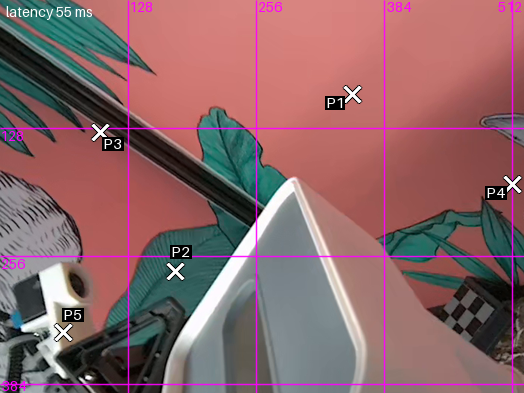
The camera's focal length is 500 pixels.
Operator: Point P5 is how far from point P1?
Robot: 46.4 centimeters
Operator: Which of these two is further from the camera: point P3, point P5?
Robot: point P3
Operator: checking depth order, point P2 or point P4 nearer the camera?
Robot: point P4
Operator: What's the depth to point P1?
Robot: 67.3 centimeters
